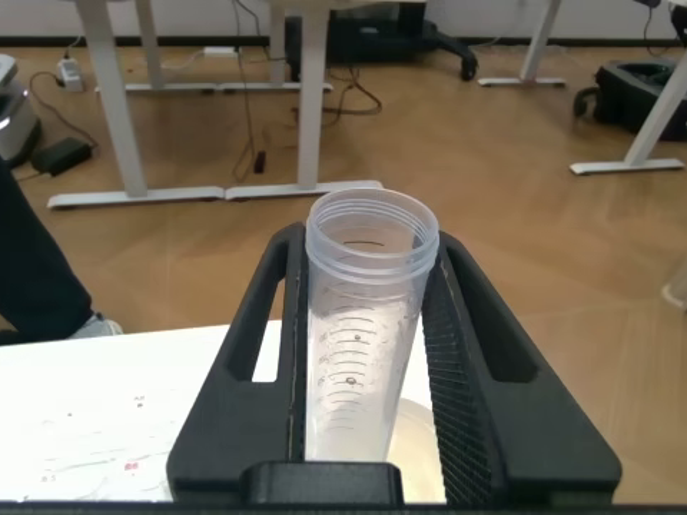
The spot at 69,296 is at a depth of 102.3 cm.
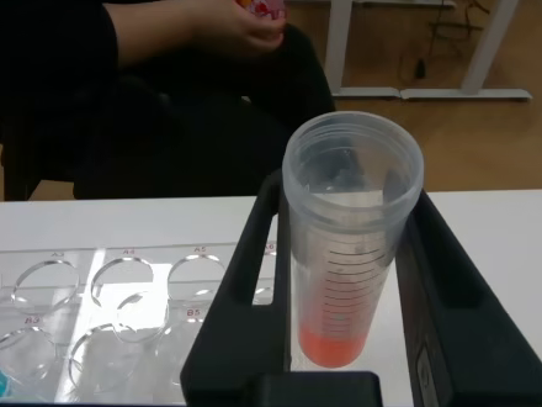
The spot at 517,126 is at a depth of 152.2 cm.
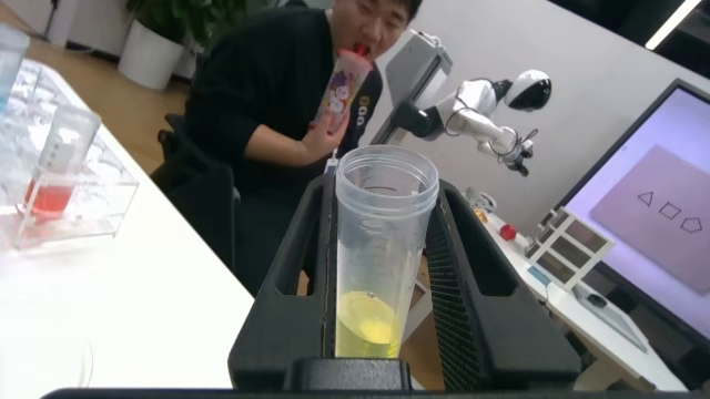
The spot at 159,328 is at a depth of 31.2 cm.
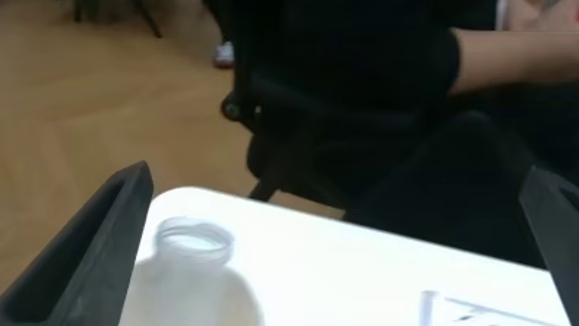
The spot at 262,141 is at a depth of 73.7 cm.
